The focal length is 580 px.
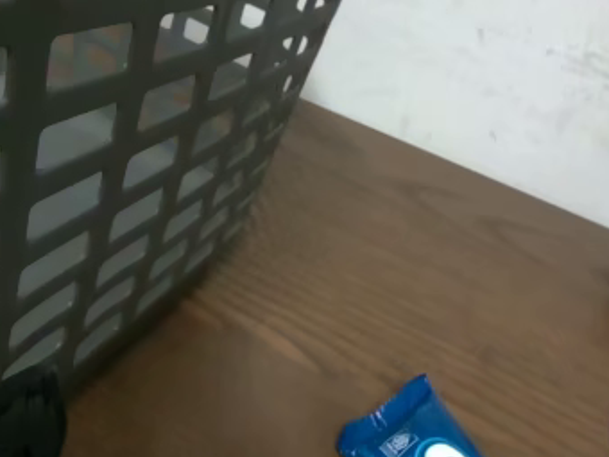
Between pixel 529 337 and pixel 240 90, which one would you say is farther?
pixel 529 337

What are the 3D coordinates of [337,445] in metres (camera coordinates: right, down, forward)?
(0.017, 0.106, 0.291)

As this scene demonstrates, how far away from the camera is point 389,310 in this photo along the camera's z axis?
388 millimetres

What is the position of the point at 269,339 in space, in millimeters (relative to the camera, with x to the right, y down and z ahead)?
(-19, 63, 337)

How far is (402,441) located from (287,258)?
0.513ft

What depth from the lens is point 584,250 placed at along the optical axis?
21.04 inches

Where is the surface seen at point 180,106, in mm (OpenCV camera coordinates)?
(-42, -41, 197)

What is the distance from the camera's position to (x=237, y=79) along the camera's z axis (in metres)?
0.22

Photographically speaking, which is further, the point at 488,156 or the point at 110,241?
the point at 488,156

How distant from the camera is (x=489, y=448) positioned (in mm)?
321

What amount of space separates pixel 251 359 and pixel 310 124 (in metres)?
0.31

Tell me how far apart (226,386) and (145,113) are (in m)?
0.17

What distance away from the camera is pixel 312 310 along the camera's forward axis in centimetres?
36.7

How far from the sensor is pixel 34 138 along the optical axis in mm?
134

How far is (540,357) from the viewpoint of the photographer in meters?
0.39

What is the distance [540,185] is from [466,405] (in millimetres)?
329

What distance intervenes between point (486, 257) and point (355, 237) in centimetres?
11.7

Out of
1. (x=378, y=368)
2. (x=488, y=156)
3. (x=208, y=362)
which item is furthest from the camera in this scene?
(x=488, y=156)

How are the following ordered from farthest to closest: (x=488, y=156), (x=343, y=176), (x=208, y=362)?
(x=488, y=156)
(x=343, y=176)
(x=208, y=362)

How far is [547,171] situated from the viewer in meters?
0.58

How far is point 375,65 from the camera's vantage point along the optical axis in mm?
589

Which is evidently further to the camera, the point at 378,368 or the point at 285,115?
the point at 378,368

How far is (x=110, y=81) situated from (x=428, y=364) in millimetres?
274
